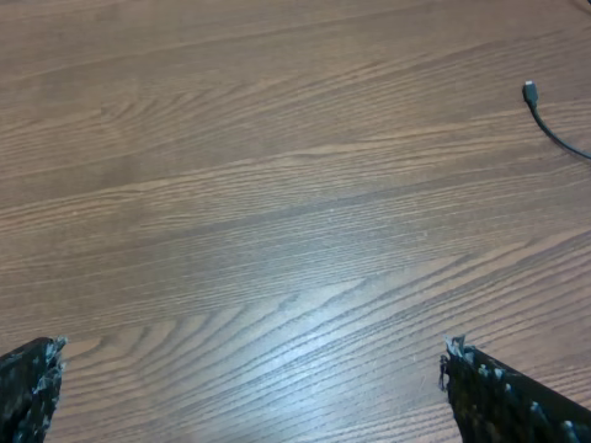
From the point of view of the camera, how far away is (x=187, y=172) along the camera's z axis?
0.439 meters

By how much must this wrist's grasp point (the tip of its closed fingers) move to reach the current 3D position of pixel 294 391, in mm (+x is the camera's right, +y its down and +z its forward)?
(8, 112, 248)

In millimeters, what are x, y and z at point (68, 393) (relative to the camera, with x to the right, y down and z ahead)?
(-197, 149, 327)

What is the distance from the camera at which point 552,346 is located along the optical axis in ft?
1.244

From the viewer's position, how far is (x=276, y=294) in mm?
382

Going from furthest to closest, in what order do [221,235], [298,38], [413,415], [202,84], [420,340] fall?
[298,38], [202,84], [221,235], [420,340], [413,415]

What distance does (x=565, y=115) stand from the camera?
0.514 metres

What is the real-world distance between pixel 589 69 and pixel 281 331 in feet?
1.739

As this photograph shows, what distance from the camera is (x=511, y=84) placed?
1.749 ft

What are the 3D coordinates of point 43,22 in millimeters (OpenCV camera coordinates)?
(-365, -289, 545)

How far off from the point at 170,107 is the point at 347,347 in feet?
1.131

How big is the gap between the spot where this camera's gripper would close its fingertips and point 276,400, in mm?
271

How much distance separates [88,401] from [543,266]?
445 mm

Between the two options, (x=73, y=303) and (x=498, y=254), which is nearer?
(x=73, y=303)

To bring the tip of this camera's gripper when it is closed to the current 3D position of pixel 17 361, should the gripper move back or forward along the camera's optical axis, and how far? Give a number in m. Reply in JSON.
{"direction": "back", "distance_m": 0.019}

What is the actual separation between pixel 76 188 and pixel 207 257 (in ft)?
0.560

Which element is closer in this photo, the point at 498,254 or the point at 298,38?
the point at 498,254

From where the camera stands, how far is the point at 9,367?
2.86 inches

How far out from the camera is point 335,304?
0.382 metres

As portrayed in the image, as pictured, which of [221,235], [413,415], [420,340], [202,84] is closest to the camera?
[413,415]

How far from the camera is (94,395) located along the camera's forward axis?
0.328m

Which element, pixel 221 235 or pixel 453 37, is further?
pixel 453 37

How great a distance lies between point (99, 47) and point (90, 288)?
13.81 inches

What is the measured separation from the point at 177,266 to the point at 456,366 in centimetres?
32.9

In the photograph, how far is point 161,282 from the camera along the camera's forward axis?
37.9cm

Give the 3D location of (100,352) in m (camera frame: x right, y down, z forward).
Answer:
(-0.176, 0.118, 0.344)

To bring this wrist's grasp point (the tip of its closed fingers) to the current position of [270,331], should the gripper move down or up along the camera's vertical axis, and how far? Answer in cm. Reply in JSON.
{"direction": "down", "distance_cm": 6.7}
